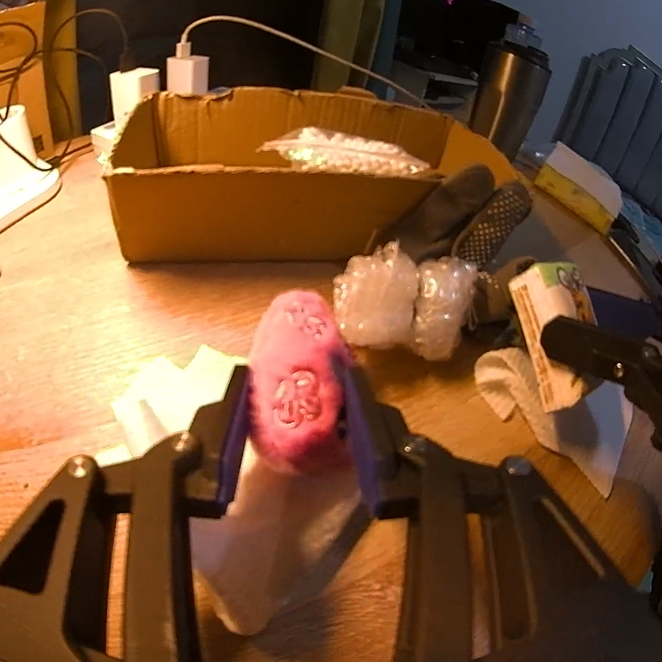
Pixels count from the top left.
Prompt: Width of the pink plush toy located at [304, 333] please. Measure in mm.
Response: 29 millimeters

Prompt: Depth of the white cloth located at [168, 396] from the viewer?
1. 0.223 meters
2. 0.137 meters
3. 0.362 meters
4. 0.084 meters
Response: 2. 0.137 meters

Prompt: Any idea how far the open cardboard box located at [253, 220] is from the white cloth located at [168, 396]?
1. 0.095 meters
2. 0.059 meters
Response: 1. 0.095 meters

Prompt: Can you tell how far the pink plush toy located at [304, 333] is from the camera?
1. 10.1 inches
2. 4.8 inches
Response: 2. 4.8 inches

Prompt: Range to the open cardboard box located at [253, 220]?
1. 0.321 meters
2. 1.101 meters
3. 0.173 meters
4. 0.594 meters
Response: 3. 0.173 meters

